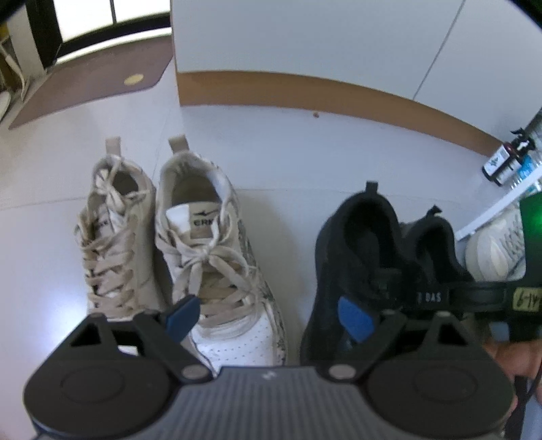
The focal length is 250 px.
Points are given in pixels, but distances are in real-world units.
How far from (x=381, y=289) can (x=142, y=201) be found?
253mm

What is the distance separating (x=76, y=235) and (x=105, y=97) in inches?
18.88

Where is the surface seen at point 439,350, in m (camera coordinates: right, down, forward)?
(0.055, 0.036, 0.062)

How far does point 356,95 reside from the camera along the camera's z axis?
0.433 metres

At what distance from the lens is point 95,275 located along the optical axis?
206 mm

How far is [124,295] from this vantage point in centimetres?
20.3

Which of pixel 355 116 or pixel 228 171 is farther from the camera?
pixel 355 116

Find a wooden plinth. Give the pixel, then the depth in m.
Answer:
(305, 91), 0.429 m

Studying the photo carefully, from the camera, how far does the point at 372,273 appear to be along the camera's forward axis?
23.0 cm

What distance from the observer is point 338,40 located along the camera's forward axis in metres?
0.312

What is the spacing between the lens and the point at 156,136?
0.399m

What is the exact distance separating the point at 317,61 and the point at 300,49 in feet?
0.131

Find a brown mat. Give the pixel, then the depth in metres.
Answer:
(95,78), 0.490 metres

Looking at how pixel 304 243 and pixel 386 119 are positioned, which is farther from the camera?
pixel 386 119

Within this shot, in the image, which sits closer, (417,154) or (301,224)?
(301,224)

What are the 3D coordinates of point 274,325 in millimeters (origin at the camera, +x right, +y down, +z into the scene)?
(5, 87, 245)

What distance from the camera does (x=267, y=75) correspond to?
0.389 metres

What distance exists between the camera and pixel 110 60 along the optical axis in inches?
21.20

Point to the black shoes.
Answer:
[352,243]

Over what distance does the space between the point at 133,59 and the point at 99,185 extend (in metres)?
0.635
